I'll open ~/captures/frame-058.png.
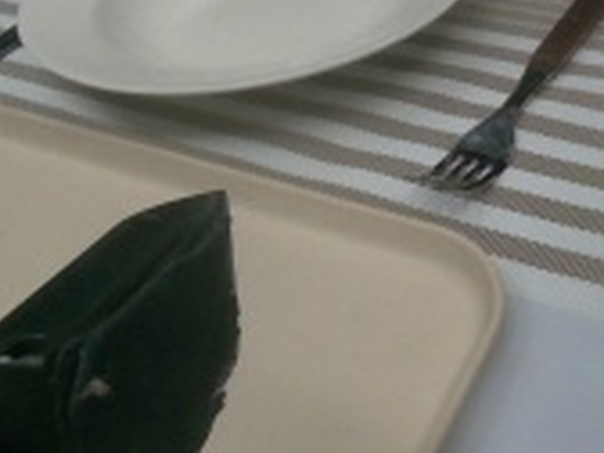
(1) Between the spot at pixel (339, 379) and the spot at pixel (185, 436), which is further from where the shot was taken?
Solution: the spot at pixel (339, 379)
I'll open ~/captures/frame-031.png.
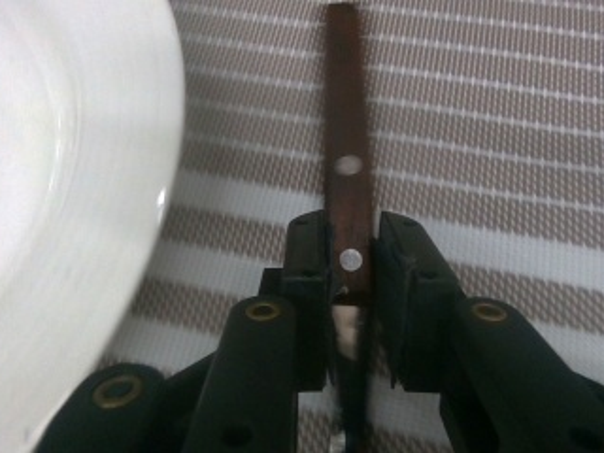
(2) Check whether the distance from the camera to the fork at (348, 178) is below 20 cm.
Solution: yes
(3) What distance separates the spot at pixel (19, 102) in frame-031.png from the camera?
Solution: about 12.6 cm
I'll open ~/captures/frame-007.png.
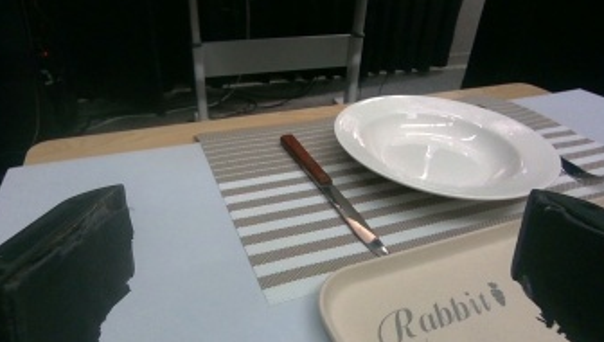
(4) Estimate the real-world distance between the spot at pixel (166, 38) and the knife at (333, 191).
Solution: about 201.2 cm
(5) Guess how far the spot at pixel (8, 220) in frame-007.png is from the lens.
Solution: about 30.7 cm
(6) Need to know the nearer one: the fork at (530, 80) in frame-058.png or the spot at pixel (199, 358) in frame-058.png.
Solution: the spot at pixel (199, 358) in frame-058.png
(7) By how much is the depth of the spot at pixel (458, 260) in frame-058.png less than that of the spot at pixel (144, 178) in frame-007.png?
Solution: 11.8 cm
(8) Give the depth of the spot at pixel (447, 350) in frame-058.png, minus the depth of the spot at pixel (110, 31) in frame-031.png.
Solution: 12.8 cm
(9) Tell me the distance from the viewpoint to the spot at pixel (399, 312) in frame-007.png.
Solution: about 25.0 cm
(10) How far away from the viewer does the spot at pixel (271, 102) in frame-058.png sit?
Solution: about 35.3 cm
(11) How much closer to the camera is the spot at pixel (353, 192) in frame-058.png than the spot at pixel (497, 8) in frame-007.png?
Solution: 109.9 cm
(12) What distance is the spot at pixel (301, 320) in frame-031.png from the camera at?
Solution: about 7.4 cm
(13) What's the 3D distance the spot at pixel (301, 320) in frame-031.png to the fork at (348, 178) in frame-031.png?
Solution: about 3.5 cm
